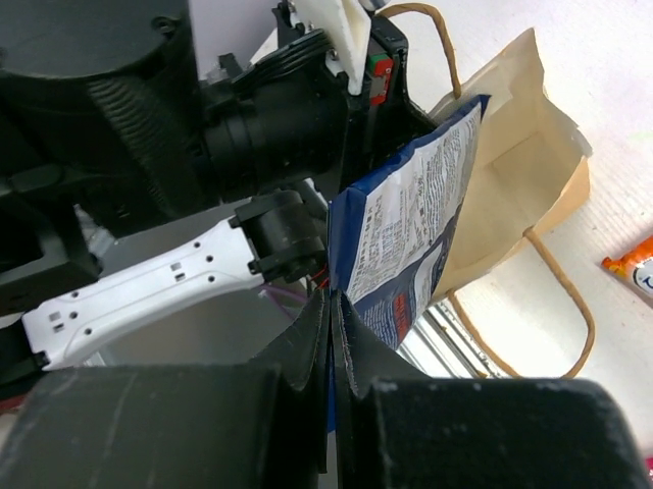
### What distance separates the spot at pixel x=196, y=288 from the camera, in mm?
about 352 millimeters

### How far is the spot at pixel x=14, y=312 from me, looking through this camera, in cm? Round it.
about 17 centimeters

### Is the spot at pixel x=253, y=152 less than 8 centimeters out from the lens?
no

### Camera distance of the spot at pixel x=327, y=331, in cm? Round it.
about 10 centimeters

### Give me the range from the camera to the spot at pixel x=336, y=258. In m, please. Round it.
about 0.14 meters

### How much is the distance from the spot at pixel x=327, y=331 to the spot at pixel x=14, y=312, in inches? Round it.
about 6 inches

